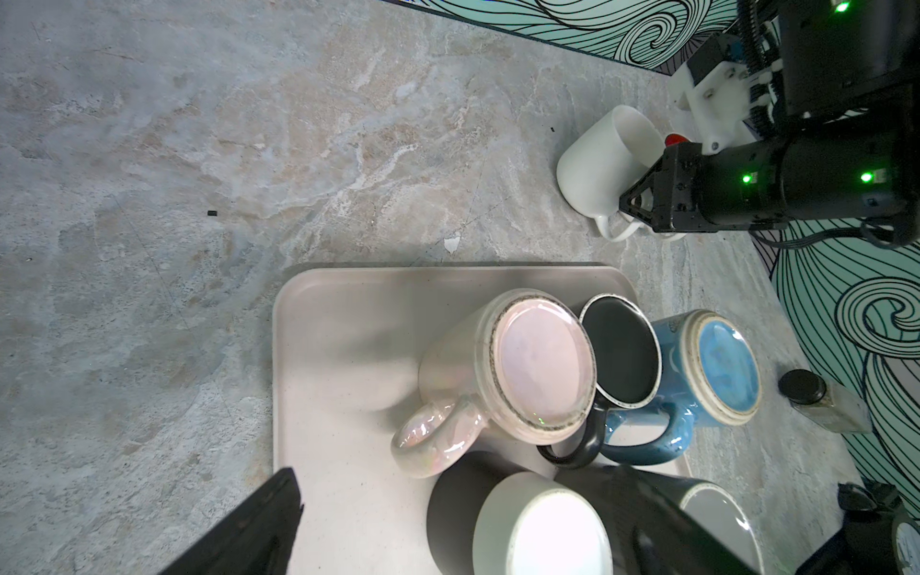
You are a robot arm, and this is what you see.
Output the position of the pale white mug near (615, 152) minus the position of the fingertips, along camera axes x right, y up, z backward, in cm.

17.2, 19.2, -24.9

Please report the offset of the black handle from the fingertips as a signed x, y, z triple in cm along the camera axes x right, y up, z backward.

9.4, -5.5, -13.4

